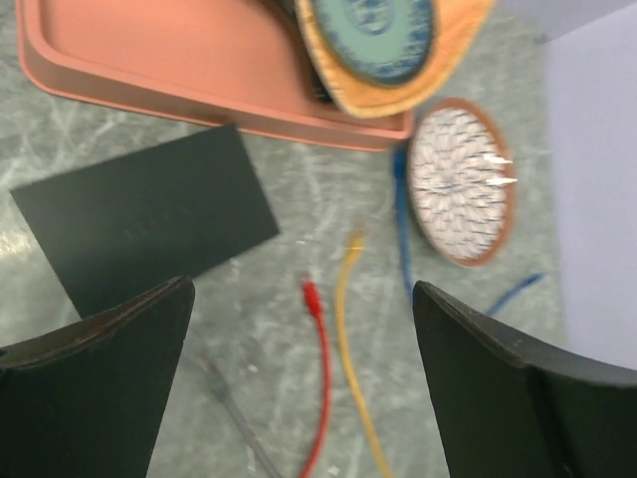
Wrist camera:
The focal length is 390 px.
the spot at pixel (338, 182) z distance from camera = 0.400 metres
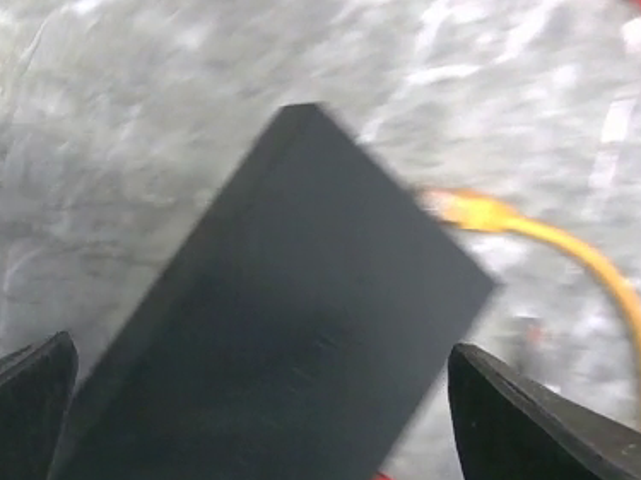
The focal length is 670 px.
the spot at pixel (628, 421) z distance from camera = 0.335 metres
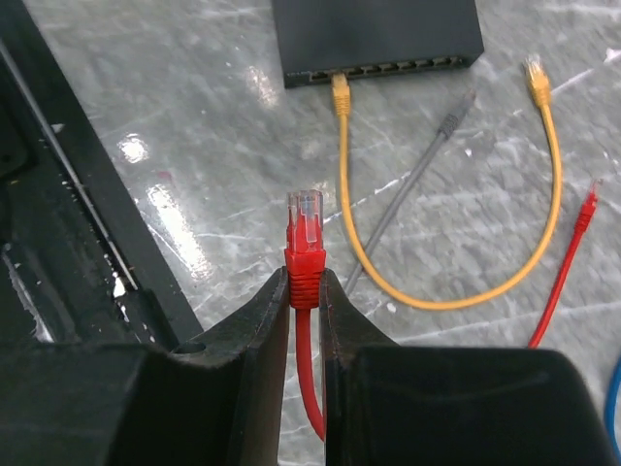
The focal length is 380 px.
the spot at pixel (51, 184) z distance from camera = 0.289 metres
